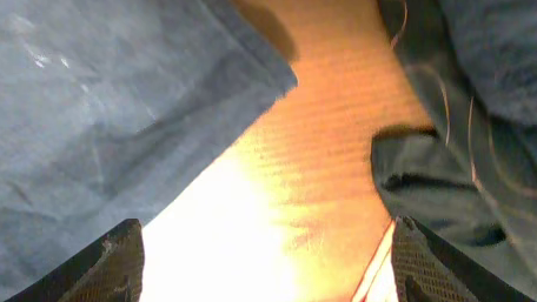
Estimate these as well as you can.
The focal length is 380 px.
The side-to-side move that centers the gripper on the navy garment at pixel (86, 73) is 9.5 centimeters to the left.
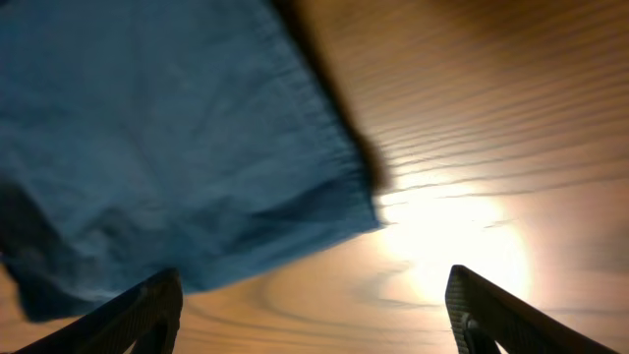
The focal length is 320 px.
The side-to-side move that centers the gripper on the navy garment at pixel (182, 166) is 9.8 centimeters to the left.
